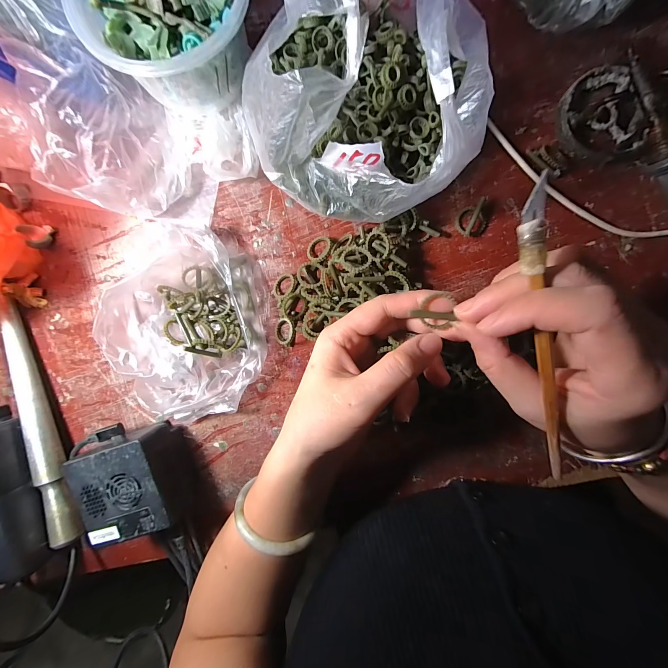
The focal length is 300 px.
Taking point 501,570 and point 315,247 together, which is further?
point 315,247

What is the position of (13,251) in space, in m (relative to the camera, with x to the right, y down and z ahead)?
(-0.252, -0.065, 0.235)

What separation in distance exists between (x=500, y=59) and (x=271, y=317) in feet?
0.920

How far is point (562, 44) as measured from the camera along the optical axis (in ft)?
0.776

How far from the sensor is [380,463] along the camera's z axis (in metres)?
0.275

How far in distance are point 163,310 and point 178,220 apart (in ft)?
0.265

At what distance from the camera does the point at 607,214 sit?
0.792 feet

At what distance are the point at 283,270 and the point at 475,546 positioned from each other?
0.243 metres

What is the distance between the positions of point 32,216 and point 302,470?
0.337 meters

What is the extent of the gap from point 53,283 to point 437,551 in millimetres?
386

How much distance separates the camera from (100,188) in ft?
0.709

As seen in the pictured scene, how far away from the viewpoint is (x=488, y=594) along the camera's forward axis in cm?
16.5

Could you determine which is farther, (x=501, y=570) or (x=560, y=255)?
(x=501, y=570)

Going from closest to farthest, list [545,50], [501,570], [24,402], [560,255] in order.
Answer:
[560,255] < [501,570] < [545,50] < [24,402]

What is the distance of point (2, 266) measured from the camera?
0.223 meters

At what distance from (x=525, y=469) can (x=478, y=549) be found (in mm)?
116

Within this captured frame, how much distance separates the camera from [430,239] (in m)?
0.252

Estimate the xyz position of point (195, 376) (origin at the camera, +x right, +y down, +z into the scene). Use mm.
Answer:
(-120, 37, 260)

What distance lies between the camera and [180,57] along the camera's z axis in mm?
196

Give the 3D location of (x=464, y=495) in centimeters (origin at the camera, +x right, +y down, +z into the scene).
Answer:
(9.4, 11.7, 21.6)

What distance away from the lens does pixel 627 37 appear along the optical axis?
230 mm

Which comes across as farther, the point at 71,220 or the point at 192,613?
the point at 71,220

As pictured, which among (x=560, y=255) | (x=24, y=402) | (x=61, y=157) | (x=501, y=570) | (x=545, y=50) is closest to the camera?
(x=560, y=255)
